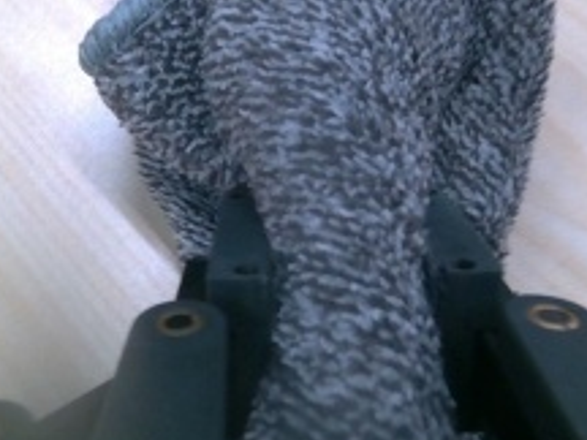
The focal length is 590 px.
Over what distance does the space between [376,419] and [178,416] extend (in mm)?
24

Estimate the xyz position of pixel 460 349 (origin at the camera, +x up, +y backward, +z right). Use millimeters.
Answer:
(-17, -78, 21)

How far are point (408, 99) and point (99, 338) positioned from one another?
0.07 meters

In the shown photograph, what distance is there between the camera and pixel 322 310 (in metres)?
0.07

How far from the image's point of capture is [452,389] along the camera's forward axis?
7.8 centimetres

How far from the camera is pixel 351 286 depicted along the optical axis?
0.07 metres

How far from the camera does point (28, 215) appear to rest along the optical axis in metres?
0.12

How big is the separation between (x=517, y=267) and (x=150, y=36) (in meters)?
0.09

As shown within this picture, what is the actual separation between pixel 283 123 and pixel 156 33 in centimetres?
2.9

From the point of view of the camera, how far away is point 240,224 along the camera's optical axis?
0.08 m

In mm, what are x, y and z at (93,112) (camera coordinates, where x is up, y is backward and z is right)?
(25, -132, -46)

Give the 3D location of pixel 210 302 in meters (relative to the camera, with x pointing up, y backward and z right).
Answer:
(-0.010, -0.072, -0.010)

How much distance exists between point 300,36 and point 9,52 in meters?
0.09

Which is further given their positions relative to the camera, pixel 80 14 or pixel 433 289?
pixel 80 14

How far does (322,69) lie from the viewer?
0.08m

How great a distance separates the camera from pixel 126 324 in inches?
4.52

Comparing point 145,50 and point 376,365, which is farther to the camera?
point 145,50

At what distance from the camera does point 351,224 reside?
0.08 metres

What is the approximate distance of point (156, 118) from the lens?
9.6 cm

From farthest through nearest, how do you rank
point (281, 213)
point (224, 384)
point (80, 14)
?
point (80, 14)
point (281, 213)
point (224, 384)

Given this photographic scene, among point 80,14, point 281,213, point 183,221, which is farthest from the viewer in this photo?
point 80,14

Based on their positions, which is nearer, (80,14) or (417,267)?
(417,267)

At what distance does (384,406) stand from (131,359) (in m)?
0.03
